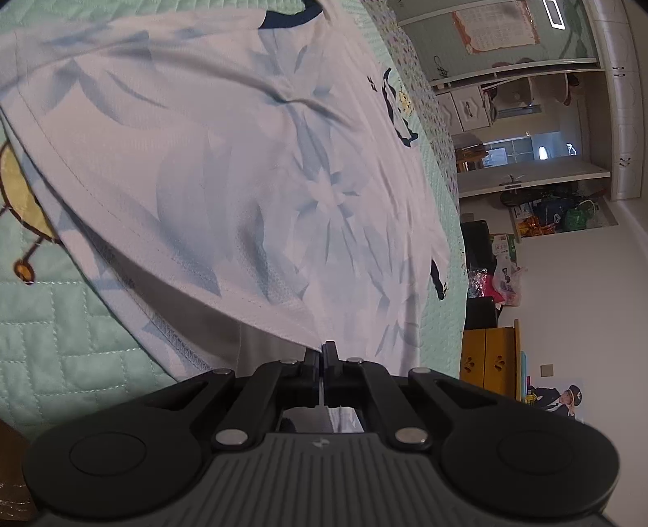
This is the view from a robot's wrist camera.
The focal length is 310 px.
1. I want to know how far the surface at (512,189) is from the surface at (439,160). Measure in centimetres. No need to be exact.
~217 centimetres
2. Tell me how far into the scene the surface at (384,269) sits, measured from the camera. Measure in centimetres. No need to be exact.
~37 centimetres
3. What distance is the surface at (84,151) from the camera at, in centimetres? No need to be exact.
~10 centimetres
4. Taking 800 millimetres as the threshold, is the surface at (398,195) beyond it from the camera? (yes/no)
No
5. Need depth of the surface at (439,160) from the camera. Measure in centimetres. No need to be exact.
~98 centimetres
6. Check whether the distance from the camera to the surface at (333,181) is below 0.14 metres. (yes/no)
No
